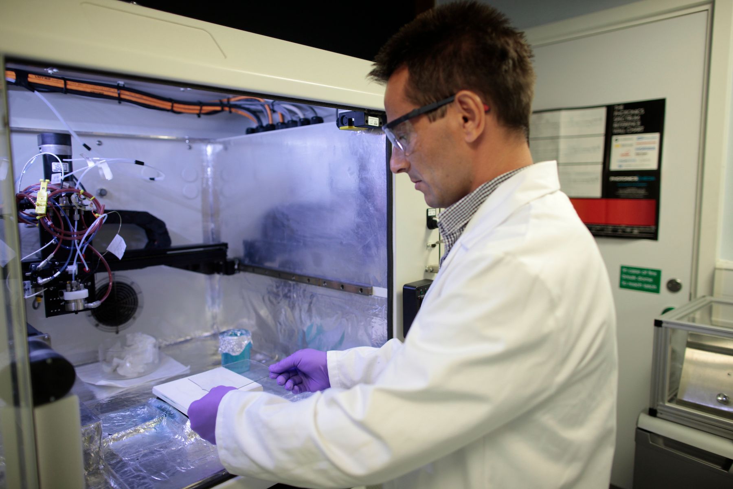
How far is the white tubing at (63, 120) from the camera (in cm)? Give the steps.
Edges: (35, 90), (90, 151)
Actual size: about 23.5 cm
Size in pixels = sqrt((90 - 35)^2 + (151 - 90)^2) = 82 px
Focal length: about 440 px
Depth = focal length * actual size / size in pixels = 440 * 23.5 / 82 = 126.1 cm
